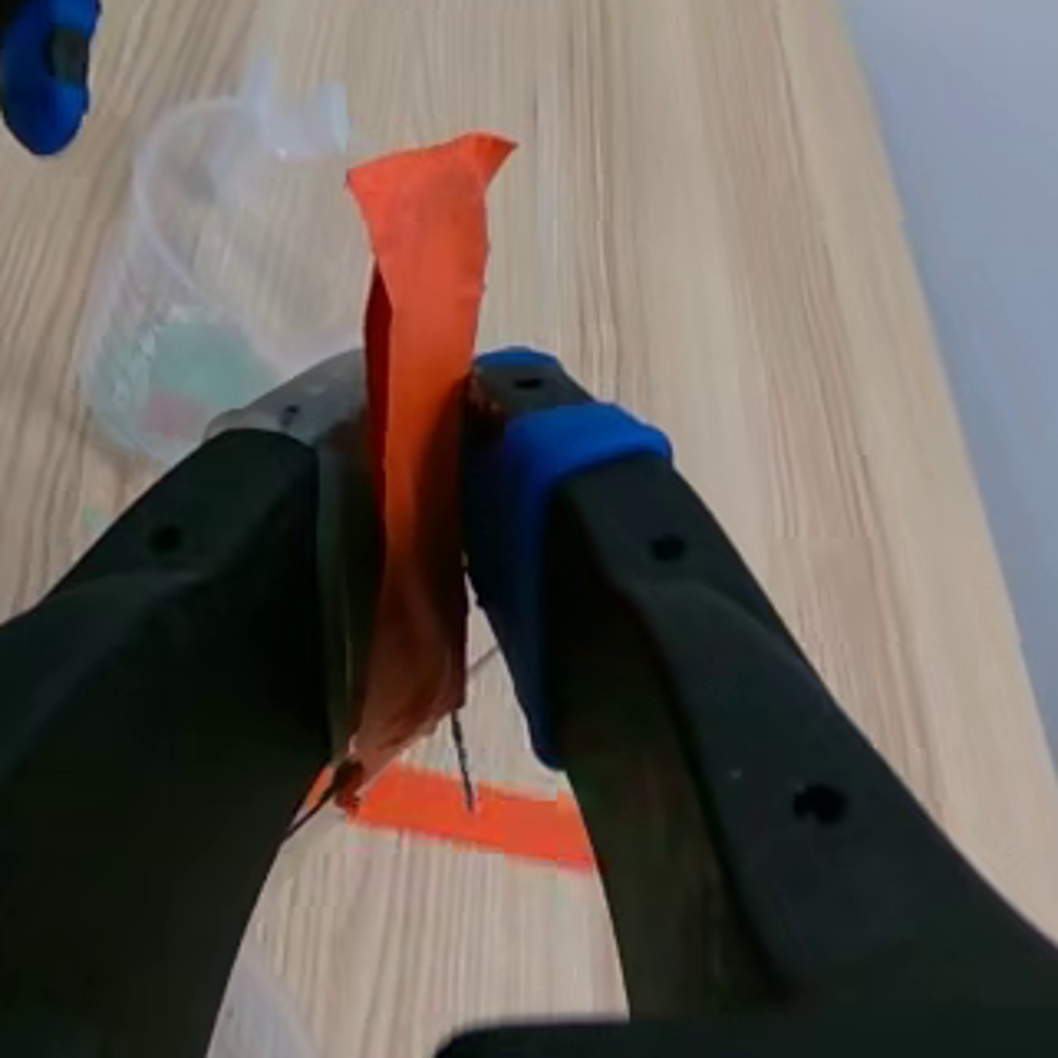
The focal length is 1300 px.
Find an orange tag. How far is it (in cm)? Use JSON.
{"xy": [420, 199], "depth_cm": 11.1}
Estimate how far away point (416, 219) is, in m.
0.11
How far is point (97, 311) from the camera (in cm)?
41.1
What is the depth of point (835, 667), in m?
0.51
